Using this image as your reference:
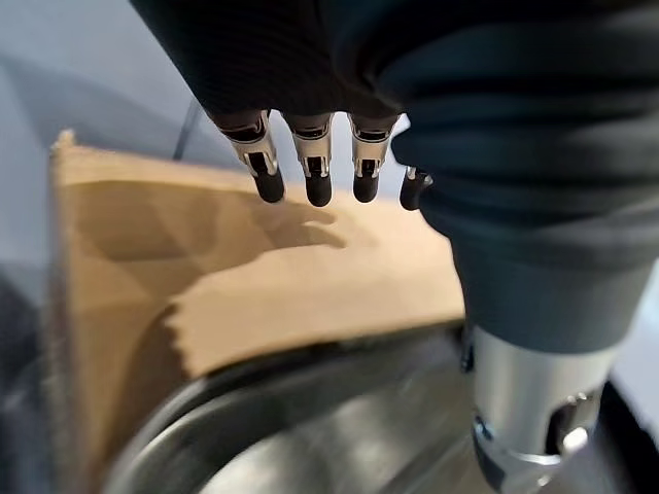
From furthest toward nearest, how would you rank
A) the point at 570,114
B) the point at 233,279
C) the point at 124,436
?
the point at 233,279 → the point at 124,436 → the point at 570,114

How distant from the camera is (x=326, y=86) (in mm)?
78

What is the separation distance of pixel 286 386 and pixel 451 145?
0.11m

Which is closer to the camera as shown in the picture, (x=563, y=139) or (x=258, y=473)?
(x=563, y=139)

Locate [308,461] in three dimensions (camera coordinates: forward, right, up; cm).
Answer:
(12.1, -1.1, -7.3)

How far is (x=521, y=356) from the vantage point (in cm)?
6.6

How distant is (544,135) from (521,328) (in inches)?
1.42

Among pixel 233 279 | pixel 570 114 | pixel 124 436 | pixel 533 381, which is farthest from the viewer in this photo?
pixel 233 279

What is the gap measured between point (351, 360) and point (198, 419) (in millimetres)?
65

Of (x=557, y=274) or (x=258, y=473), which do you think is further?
(x=258, y=473)

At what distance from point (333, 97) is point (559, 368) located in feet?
0.26

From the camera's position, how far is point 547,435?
0.07m

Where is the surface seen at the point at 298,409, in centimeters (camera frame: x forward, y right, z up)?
(12.9, -1.5, -5.7)

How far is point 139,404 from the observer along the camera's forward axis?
11.6cm

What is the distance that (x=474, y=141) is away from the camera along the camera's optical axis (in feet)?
0.17

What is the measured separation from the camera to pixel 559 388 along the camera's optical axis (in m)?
0.07

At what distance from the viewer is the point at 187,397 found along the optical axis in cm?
11.5

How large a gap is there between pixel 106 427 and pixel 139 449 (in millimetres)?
17

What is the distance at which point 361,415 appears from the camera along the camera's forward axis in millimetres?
136

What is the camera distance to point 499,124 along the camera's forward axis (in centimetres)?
4.8

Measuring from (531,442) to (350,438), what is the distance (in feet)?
0.24

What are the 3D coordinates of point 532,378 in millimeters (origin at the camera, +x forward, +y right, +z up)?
(67, 40, -23)

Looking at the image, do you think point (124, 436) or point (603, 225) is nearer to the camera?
point (603, 225)
